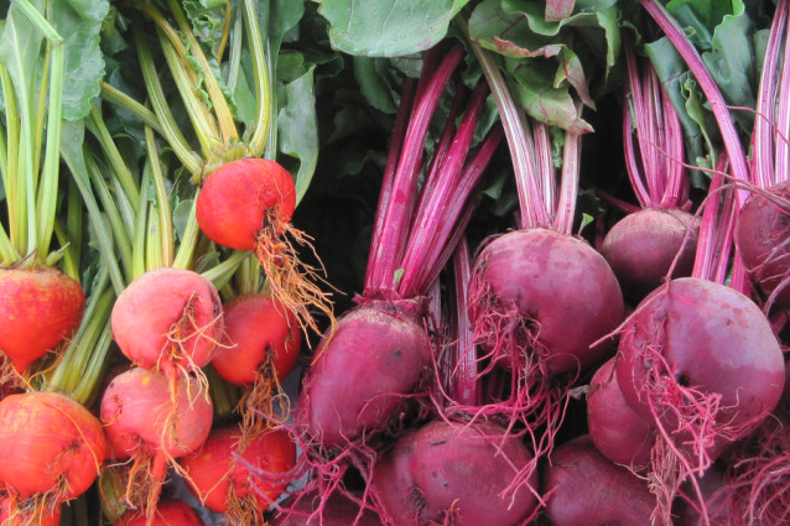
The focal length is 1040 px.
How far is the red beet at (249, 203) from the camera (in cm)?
55.7
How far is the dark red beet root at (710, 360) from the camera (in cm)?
45.8
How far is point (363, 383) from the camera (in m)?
0.53
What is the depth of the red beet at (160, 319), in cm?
52.6
